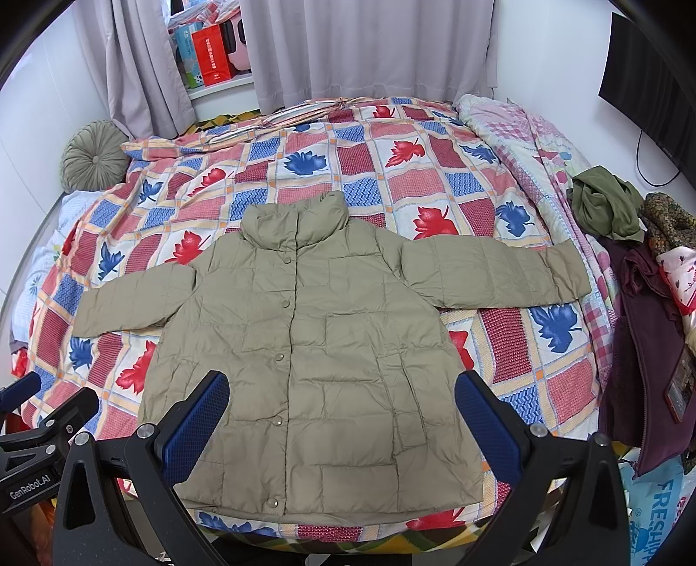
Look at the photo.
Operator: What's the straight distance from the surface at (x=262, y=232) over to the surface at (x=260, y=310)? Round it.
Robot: 17 centimeters
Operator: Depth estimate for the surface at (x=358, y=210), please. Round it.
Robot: 60 centimeters
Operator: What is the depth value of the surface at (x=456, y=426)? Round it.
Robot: 32 centimeters
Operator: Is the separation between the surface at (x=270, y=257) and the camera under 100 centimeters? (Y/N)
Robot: Y
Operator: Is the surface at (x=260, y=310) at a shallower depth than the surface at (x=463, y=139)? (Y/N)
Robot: Y
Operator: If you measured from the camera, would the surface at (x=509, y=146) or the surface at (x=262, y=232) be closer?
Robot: the surface at (x=262, y=232)
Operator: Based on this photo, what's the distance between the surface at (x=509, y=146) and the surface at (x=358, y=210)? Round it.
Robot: 58 centimeters
